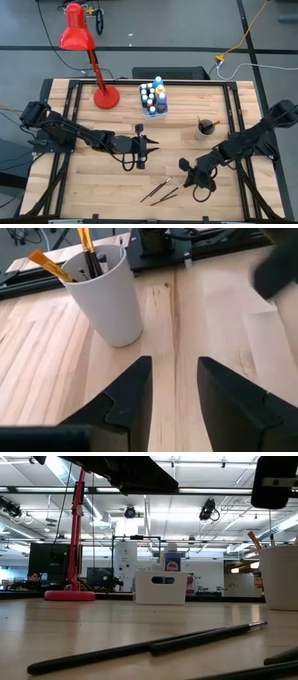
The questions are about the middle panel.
Q1. how far is the white cup at (108,292) in front of gripper along the direction its pointing
In cm, please.
A1. About 23.4 centimeters

Q2. Where is the white cup at (108,292) left-right relative to the gripper fingers, and how far in cm?
A2. Left 5.8 centimeters

